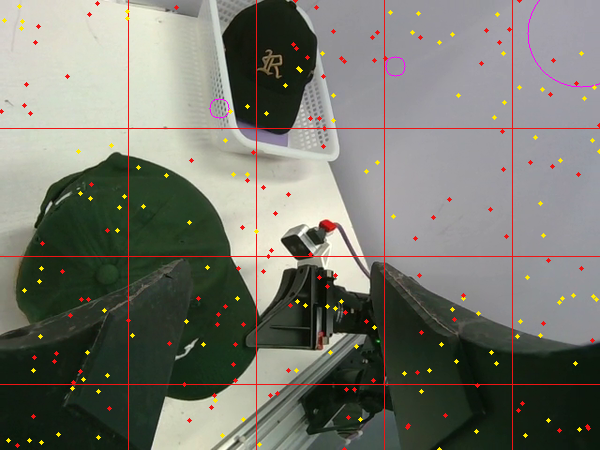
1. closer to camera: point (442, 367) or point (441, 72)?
Point (442, 367).
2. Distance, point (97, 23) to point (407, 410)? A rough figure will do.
0.68 m.
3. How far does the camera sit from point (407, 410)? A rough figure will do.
0.10 m.
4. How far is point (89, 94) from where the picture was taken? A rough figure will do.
0.53 m.
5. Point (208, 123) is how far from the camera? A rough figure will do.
0.67 m.
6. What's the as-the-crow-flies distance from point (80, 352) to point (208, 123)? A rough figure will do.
0.64 m.
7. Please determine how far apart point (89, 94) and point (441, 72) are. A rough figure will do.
0.63 m.
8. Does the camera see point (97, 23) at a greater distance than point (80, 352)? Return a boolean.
True
